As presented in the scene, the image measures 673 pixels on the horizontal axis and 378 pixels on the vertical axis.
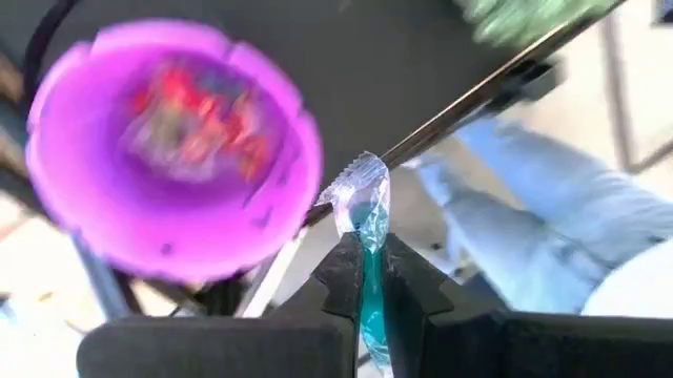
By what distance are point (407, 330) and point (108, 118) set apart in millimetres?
306

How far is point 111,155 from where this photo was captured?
284 mm

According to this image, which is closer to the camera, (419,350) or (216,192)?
(419,350)

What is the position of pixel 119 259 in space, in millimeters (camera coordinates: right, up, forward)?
(-157, -49, 241)

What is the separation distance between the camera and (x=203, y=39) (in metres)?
0.196

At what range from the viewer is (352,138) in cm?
39.4

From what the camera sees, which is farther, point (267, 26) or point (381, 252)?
point (267, 26)

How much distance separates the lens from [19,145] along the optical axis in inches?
11.61

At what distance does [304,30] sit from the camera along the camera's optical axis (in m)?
0.327

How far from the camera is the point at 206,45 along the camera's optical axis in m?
0.198

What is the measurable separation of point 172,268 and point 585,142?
191.8cm

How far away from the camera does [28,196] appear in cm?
32.1

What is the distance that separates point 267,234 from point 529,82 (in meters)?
0.314

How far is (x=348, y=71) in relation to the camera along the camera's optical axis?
357mm

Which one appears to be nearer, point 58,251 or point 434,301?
point 434,301

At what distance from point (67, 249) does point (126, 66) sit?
0.228 meters

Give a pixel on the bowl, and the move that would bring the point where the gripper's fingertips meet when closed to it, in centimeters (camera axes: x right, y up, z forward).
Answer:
(169, 158), offset (-17.1, 5.1, 21.3)

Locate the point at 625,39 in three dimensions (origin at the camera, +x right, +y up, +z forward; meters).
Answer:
(1.209, 0.644, 1.421)

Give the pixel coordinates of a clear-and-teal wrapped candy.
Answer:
(363, 205)
